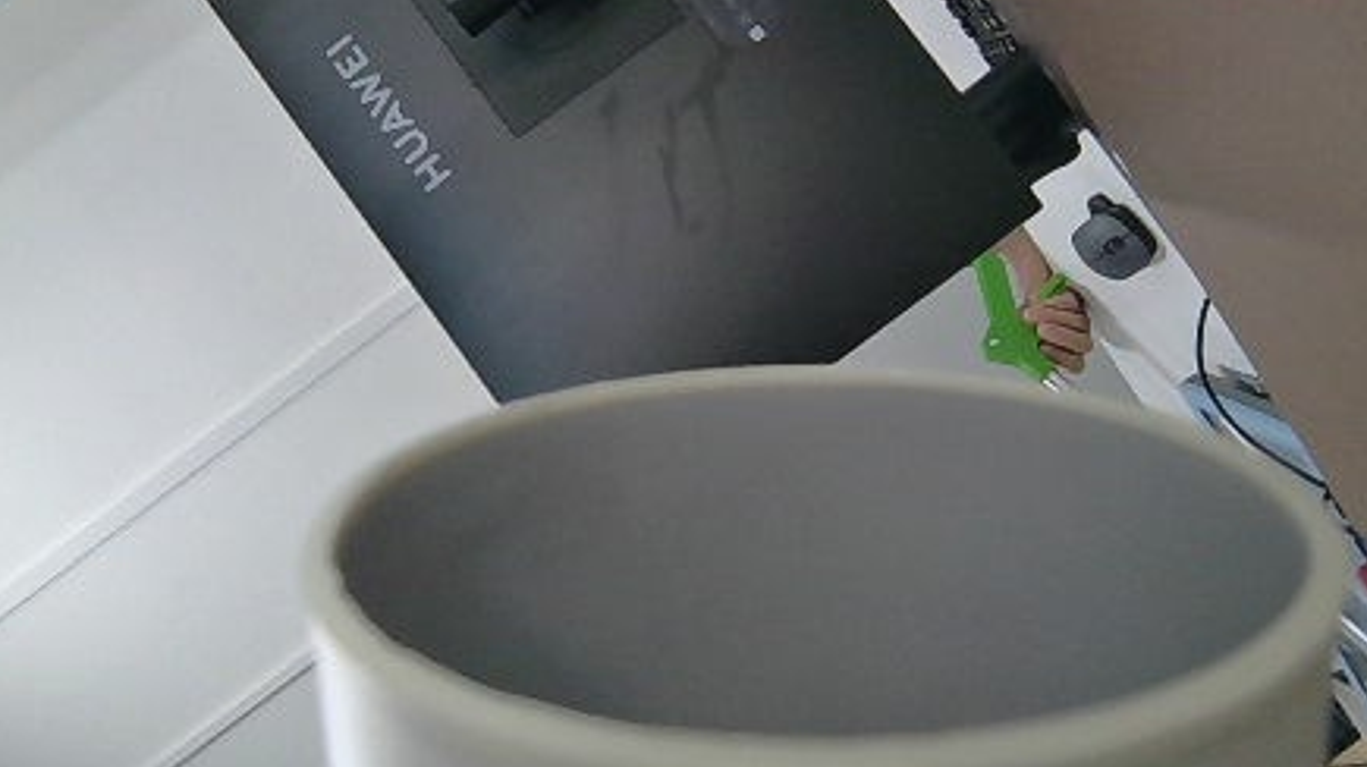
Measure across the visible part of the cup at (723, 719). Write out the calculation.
Real size ~ 7.0 cm
Opposite edges: (328, 719), (1324, 719)
Size in pixels = 1324 - 328 = 996 px
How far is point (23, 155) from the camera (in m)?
2.50
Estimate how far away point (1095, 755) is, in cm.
8.6
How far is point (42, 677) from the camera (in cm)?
267.6
